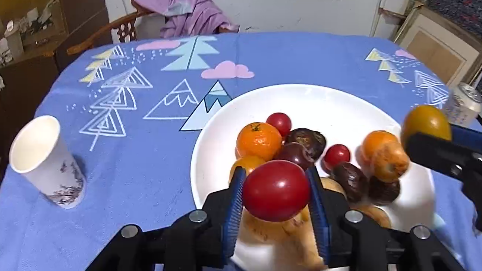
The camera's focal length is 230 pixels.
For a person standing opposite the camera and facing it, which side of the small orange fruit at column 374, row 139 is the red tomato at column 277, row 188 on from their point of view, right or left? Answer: right
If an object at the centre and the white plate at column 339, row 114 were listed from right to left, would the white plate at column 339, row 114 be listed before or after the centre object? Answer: before
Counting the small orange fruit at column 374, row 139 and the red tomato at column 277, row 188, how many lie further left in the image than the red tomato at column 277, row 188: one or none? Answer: none
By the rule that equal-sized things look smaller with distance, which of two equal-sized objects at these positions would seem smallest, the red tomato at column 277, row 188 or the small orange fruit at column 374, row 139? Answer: the small orange fruit
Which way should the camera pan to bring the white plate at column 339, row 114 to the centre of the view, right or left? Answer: right
